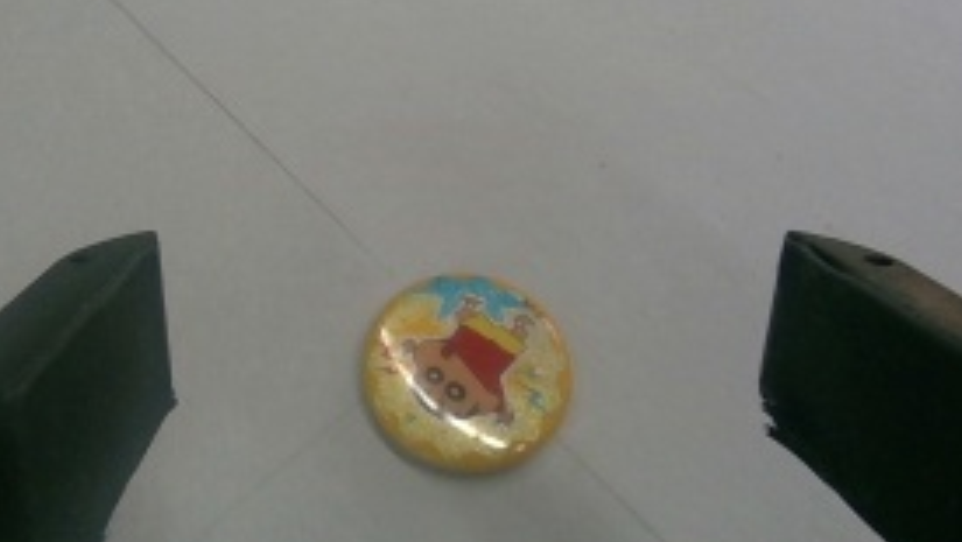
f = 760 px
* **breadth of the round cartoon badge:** 4.4 cm
